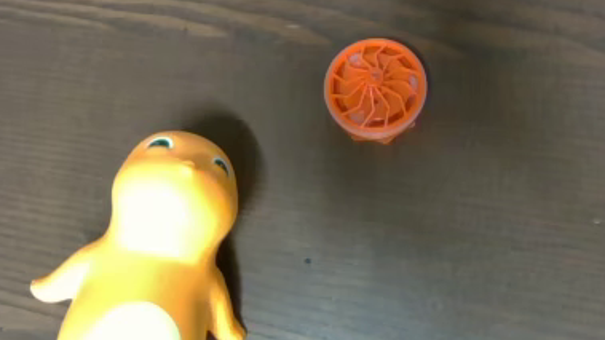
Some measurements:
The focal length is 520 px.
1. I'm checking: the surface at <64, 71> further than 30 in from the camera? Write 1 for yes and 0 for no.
0
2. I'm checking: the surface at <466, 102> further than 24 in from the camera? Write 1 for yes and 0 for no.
0
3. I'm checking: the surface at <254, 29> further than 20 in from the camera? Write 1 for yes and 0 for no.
0
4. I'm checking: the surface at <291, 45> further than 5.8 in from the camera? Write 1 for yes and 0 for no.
1
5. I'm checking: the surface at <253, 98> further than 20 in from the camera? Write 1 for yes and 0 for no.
0
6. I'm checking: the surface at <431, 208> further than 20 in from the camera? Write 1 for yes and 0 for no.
0
